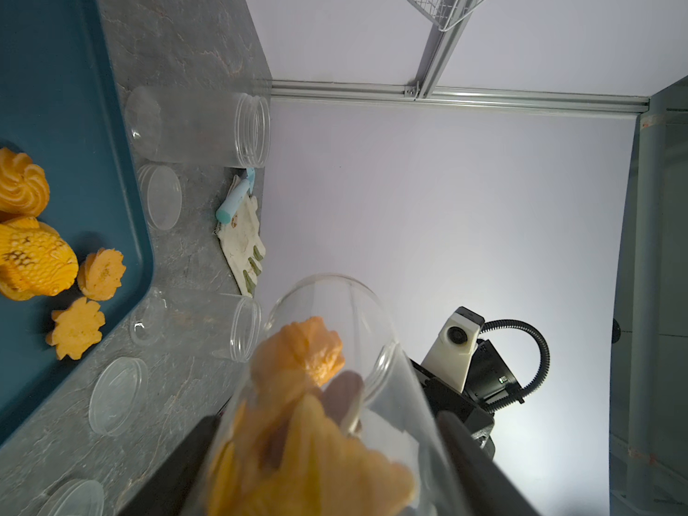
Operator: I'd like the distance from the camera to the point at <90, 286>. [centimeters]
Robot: Around 22.0 cm.
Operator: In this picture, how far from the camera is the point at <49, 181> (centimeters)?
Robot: Close to 19.5 cm.
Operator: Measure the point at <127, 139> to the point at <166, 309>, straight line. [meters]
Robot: They're about 0.188 m apart.
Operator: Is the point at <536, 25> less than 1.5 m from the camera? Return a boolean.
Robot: True
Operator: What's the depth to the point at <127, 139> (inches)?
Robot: Maybe 9.9 in.
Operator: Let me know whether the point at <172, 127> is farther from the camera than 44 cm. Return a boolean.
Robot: False
